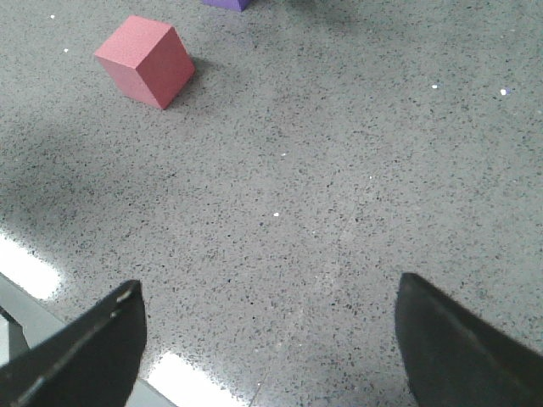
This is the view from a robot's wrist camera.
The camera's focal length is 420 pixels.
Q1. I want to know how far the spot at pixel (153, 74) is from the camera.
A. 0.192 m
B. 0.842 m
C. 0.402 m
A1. C.

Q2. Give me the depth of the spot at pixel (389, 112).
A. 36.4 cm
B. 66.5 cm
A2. A.

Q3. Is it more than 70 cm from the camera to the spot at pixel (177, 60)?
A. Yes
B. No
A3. B.

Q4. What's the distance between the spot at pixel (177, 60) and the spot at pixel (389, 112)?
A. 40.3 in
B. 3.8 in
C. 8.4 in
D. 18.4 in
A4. C.

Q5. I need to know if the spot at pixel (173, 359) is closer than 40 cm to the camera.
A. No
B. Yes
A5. B.

